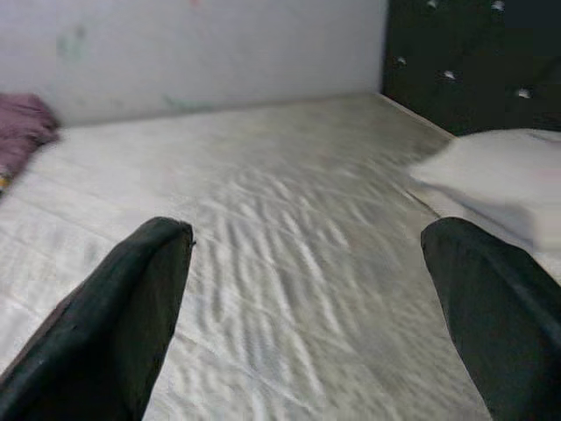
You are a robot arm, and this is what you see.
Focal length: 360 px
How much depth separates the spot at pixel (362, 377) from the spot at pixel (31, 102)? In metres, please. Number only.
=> 0.733
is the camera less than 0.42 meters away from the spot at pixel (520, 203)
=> Nope
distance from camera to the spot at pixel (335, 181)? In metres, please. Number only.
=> 0.866
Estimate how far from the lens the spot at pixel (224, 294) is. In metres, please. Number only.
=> 0.575
